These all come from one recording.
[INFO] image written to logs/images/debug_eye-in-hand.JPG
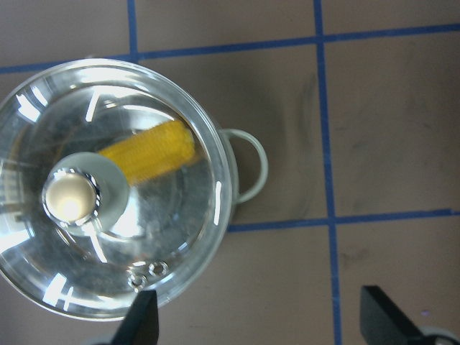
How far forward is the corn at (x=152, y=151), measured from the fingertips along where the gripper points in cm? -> Still 18.8 cm.
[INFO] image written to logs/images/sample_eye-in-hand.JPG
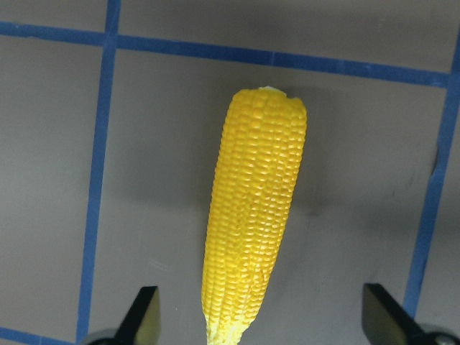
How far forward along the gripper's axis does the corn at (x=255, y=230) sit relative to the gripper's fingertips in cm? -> 3.8 cm from the fingertips.
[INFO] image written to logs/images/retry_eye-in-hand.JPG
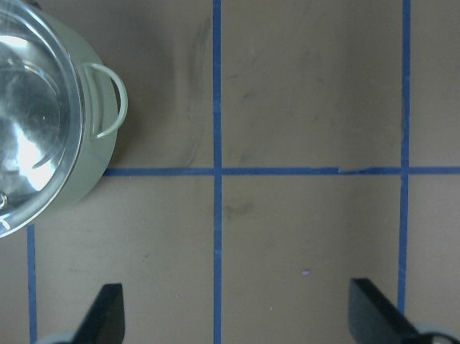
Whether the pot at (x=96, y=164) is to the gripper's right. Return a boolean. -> false
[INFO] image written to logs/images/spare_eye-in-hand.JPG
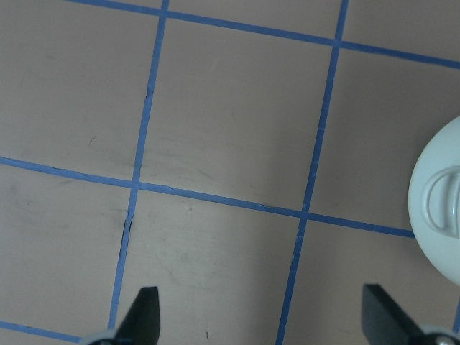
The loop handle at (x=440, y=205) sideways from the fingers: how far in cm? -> 20.3 cm to the right, roughly.
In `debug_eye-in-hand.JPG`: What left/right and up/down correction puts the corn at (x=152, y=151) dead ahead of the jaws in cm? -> 9.4 cm to the left and 6.3 cm up should do it.
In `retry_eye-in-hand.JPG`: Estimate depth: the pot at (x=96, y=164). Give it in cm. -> Close to 39.2 cm.
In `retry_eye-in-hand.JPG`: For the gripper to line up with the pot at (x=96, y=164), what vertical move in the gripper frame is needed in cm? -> Target offset 2.4 cm up.
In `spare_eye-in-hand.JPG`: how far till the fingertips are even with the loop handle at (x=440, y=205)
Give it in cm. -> About 18.4 cm.
